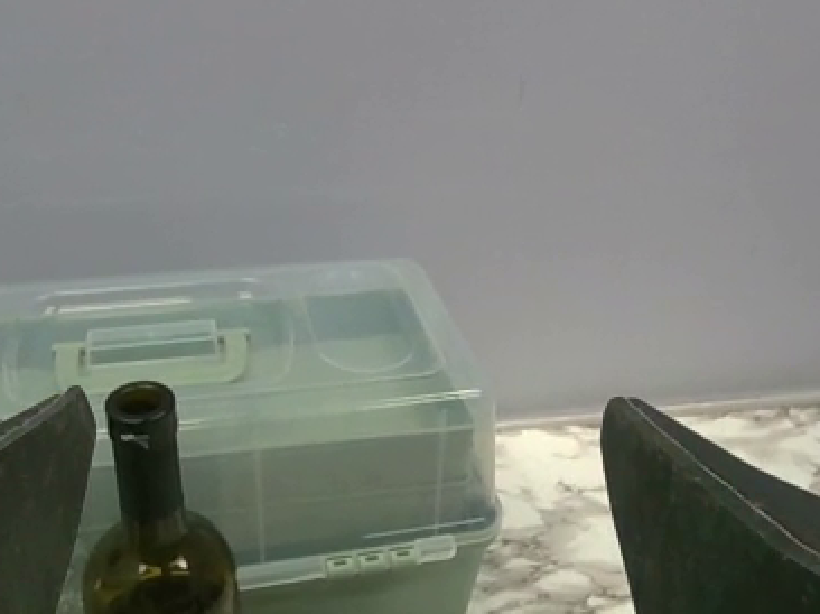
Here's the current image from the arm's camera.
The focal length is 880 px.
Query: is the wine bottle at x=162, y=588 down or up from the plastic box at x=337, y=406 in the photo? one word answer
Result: down
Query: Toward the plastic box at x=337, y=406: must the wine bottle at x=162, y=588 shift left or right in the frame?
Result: right
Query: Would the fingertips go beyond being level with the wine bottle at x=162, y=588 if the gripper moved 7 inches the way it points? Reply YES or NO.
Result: YES
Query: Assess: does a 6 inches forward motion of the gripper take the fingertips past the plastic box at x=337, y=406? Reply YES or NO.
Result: NO
